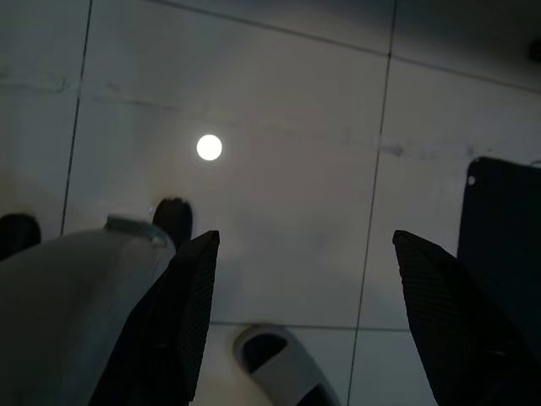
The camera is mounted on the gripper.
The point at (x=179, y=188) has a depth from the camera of 0.599 metres.
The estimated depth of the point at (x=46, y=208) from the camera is 0.555 metres.
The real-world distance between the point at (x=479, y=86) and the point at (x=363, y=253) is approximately 0.486 metres.
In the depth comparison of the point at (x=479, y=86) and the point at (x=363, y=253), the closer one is the point at (x=363, y=253).
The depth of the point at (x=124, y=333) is 0.073 metres.
